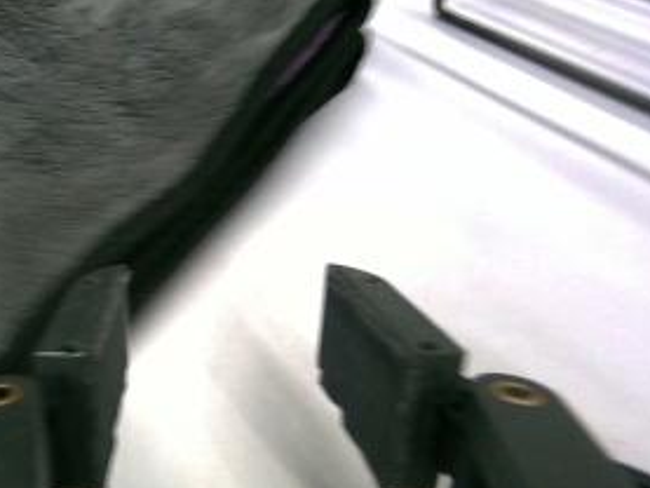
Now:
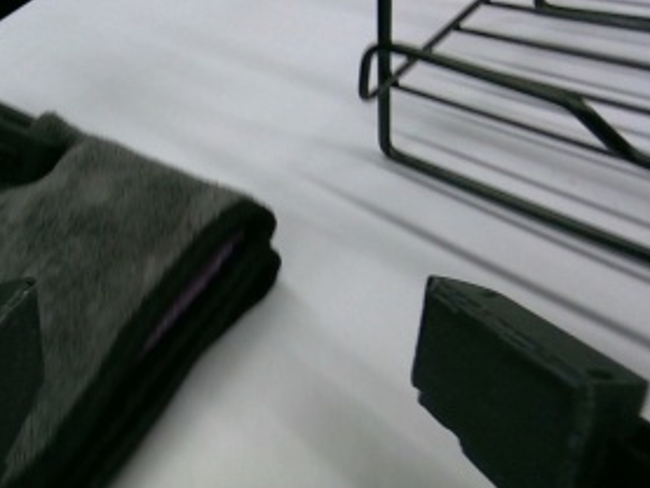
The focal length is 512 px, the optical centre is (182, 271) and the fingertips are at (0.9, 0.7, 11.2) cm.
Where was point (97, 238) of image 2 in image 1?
[197, 31]
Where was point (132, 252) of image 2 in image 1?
[237, 36]
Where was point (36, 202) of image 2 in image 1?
[124, 9]
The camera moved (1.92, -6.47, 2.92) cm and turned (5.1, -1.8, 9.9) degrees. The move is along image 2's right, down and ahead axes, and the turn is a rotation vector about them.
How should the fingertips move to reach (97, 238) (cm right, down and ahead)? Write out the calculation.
Match in image 1: (197, 31)
Lens distortion: small
Without the rotation = (197, 31) rotated by (-5.1, 1.8, -9.9) degrees = (176, 84)
Parallax in y = 84 - 238 = -154 px
Pixels from centre = 84 - 271 = -187 px
Depth = (focal length × move down - pixels from centre × move ahead) / parallax = (512 × (-6.47) - (-187) × 2.92) / (-154) = (-3312.64 - (-546.04)) / (-154) = -2766.6 / (-154) = 18.0 cm
Right of the camera = (x - centre x) × depth / focal length = (97 - 182) × 18.0 / 512 = -3.0 cm
Down from the camera = (y - centre y) × depth / focal length = (238 - 271) × 18.0 / 512 = -1.2 cm
Offset = (right, down, depth) - fingertips = (-3.0, -1.2, 18.0) - (0.9, 0.7, 11.2) = (-3.9, -1.9, 6.8) cm
Between the fingers? no
